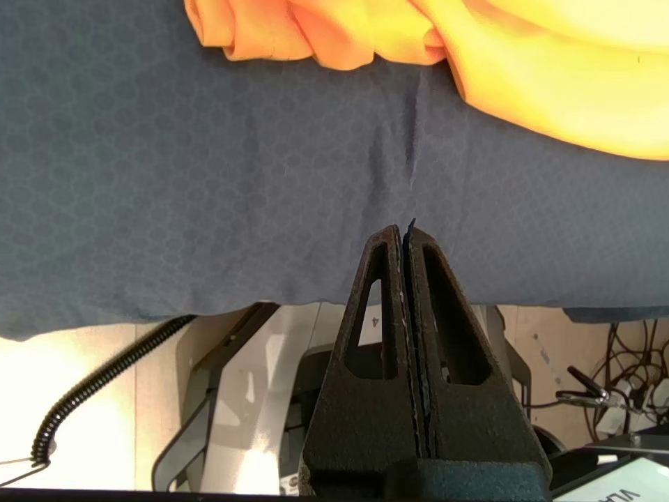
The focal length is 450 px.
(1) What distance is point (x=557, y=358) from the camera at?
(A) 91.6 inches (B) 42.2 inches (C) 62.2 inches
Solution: (B)
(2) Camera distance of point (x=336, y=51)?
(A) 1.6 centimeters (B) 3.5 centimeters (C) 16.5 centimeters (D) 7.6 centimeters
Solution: (C)
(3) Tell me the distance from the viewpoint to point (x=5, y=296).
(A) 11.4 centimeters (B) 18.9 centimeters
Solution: (B)
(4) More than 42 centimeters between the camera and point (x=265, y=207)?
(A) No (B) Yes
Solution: (A)
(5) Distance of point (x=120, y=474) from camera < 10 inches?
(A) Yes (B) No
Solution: (B)
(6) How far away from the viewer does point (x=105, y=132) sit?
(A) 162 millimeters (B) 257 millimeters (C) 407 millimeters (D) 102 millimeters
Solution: (A)
